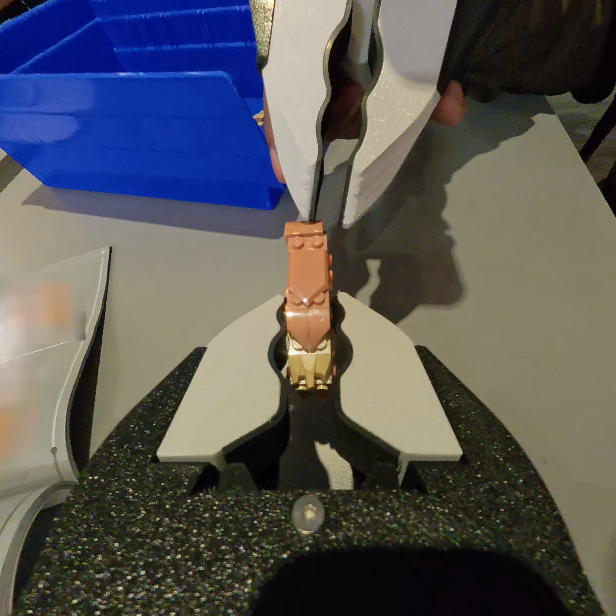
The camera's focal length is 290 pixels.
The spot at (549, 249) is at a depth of 19.4 centimetres.
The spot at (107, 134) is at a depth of 22.3 centimetres.
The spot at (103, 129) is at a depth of 22.0 centimetres.
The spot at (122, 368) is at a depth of 18.9 centimetres.
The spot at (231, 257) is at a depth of 23.0 centimetres.
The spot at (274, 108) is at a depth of 11.2 centimetres.
